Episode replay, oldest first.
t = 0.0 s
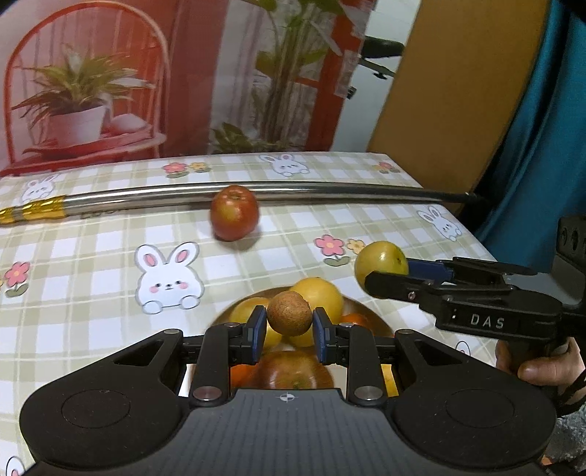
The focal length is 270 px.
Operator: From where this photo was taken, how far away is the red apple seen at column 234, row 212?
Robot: Approx. 29.2 cm.
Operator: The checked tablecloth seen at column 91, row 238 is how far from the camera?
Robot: Approx. 27.1 cm.
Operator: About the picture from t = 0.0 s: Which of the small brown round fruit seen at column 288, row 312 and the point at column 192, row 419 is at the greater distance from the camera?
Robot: The small brown round fruit seen at column 288, row 312.
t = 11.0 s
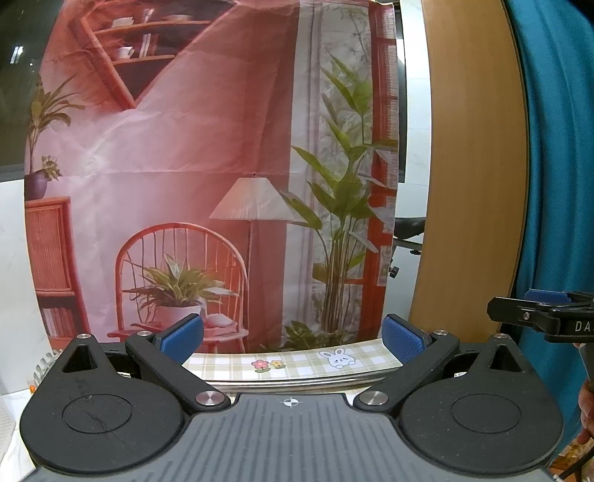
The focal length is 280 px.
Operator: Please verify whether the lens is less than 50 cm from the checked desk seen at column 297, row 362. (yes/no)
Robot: No.
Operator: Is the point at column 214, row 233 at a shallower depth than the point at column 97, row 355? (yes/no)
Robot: No.
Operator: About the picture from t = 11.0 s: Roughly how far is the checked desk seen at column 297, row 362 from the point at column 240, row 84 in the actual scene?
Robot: Approx. 75.9 cm.
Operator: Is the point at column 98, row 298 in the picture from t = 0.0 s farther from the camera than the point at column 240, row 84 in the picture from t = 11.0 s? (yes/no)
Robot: No.
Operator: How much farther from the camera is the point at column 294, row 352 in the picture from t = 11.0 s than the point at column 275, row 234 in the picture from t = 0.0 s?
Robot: 34.7 cm.
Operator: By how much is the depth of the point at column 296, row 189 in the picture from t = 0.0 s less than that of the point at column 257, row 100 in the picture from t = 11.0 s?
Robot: 30.5 cm.
